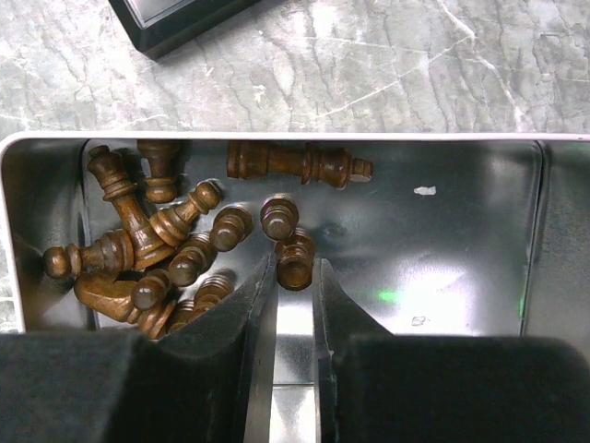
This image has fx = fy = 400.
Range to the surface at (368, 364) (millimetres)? Maybe 32 mm.
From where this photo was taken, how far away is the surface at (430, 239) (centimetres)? Estimated at 17 cm.
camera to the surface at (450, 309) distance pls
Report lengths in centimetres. I'd estimate 18 cm.
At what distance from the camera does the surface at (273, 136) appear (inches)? That's 5 in.
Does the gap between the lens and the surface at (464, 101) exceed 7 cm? Yes
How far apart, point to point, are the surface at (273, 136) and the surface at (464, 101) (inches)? approx 3 in
